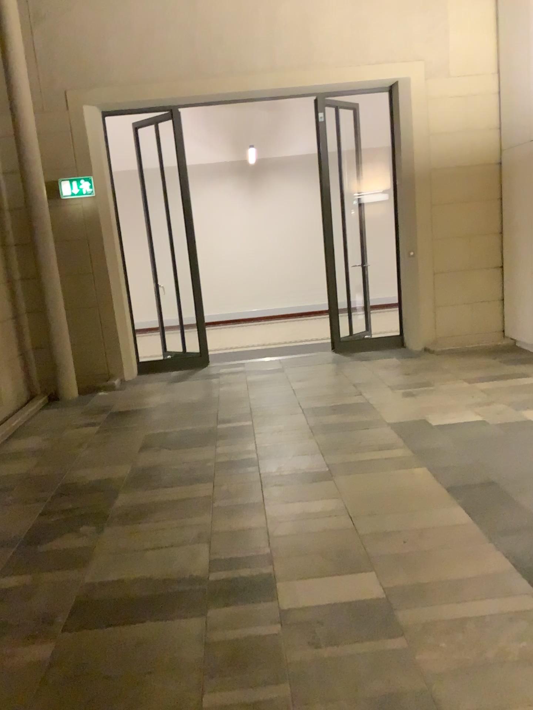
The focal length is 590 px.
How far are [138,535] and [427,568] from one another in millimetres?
1510

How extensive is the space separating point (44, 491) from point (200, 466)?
1034 millimetres

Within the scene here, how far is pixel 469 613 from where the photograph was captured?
7.58ft

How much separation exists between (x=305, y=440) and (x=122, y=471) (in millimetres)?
1340

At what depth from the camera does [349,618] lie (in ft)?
7.69

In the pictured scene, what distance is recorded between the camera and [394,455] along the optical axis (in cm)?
401

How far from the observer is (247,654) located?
2.19 meters

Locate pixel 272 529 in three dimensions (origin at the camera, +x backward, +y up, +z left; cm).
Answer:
(-313, -97, -4)

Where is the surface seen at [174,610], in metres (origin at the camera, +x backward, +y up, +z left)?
(-2.50, -1.12, 0.38)

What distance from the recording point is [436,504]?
10.6 ft

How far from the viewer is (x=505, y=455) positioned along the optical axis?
12.5 ft

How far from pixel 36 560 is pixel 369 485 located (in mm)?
1901

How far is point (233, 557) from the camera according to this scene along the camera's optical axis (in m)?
2.89

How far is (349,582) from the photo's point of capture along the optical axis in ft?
8.50

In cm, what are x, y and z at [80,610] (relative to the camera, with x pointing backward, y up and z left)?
(-256, -114, 80)

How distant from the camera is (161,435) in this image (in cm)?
477

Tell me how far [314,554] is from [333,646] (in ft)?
2.18
